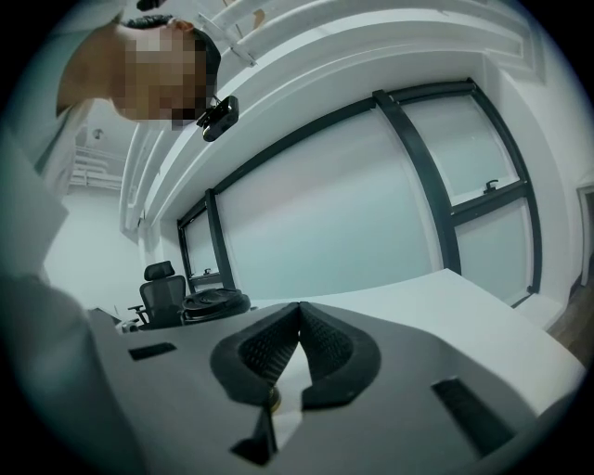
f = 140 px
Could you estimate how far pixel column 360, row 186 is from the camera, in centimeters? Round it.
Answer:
around 81 cm
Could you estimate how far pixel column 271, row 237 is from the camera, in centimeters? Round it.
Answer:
around 110 cm
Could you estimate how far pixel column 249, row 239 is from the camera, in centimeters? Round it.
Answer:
around 119 cm
